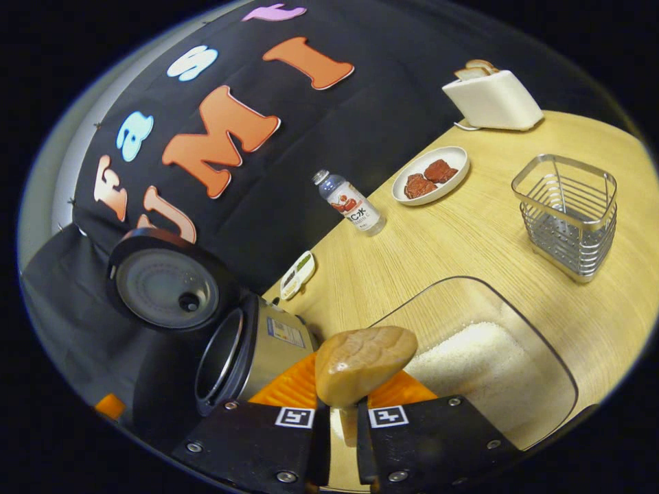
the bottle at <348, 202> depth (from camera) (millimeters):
427
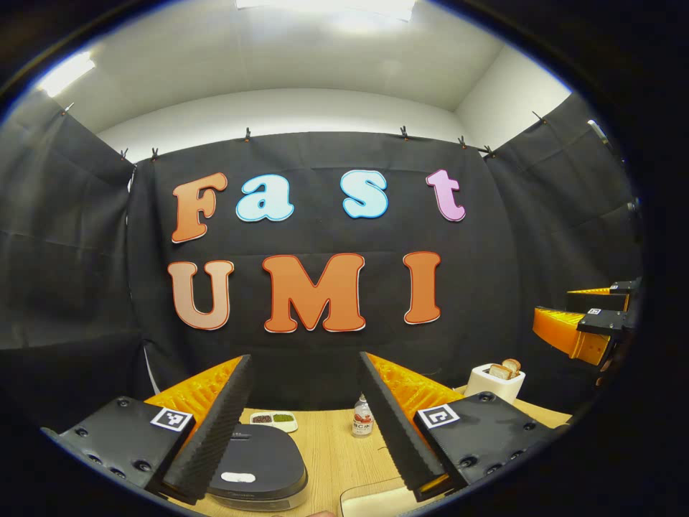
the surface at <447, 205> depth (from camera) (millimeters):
828
